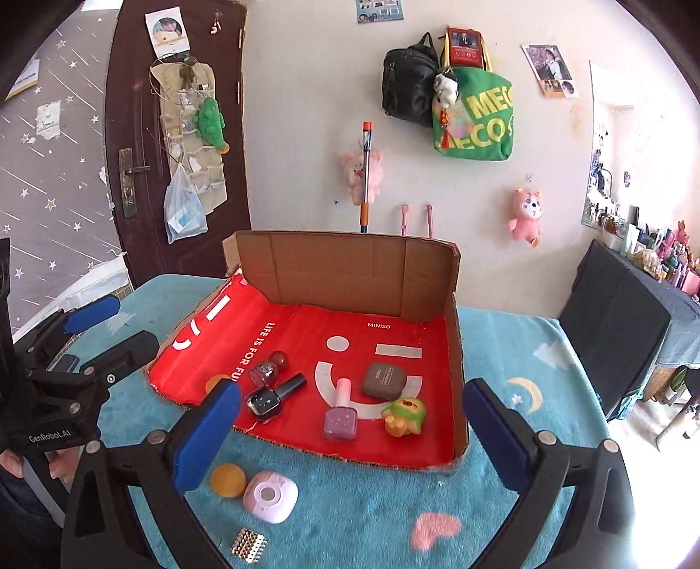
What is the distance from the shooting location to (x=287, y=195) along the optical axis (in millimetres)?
1293

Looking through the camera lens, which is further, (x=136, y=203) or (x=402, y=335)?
(x=136, y=203)

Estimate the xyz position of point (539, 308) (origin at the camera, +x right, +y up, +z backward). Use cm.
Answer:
(100.7, -2.6, -117.9)

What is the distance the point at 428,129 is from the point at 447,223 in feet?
1.43

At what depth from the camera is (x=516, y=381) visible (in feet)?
1.02

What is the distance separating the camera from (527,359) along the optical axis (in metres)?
0.34

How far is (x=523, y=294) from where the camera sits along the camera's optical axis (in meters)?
1.17

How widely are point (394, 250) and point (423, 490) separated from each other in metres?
0.30

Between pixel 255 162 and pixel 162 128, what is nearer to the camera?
pixel 162 128

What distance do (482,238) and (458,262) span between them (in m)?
0.94

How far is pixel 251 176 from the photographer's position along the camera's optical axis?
1.28 meters

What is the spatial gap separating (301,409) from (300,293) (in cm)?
21.4

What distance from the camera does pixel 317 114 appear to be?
1.02 metres

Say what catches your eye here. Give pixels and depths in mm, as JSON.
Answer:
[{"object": "pink compact", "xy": [270, 497], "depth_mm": 182}, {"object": "glitter bottle", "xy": [268, 367], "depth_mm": 309}, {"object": "black polish bottle", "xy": [274, 396], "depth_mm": 277}, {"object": "brown case", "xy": [385, 379], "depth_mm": 304}, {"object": "table", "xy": [503, 504], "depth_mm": 175}, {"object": "green toy", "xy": [405, 416], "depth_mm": 243}]

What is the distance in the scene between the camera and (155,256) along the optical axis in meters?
0.85

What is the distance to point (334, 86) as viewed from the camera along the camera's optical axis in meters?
0.92

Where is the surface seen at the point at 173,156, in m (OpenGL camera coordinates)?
(-0.697, 0.580, -0.770)

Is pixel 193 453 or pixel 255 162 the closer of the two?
pixel 193 453
